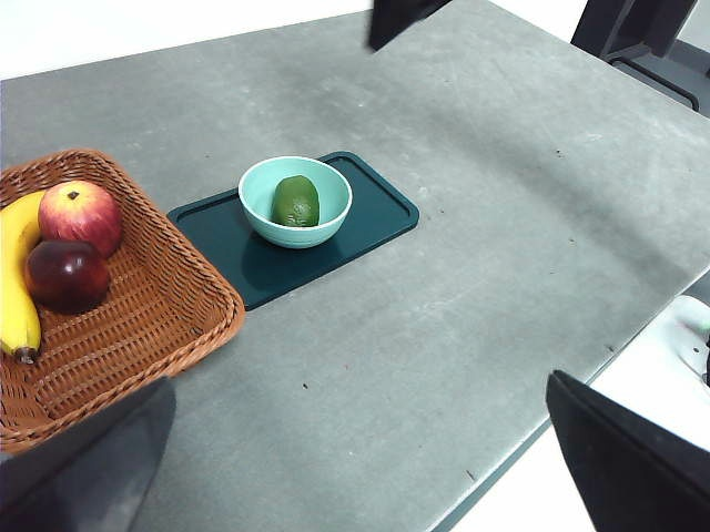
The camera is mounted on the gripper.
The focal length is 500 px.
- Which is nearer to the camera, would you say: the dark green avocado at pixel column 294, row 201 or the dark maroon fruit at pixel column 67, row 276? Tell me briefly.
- Closer: the dark maroon fruit
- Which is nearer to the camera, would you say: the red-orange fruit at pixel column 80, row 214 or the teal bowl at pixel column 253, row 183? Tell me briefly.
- Closer: the red-orange fruit
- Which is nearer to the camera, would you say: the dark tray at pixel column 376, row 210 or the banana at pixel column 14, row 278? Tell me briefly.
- Closer: the banana
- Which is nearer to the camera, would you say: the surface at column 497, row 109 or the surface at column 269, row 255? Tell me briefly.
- Closer: the surface at column 269, row 255
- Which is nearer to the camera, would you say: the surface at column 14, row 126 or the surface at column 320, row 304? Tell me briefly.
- Closer: the surface at column 320, row 304
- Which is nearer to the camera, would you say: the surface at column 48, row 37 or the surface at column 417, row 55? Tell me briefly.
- Closer: the surface at column 48, row 37
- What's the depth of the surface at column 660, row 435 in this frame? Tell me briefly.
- 8.9 centimetres.
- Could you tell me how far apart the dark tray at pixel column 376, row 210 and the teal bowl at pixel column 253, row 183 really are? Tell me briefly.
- They're about 15.5 centimetres apart.
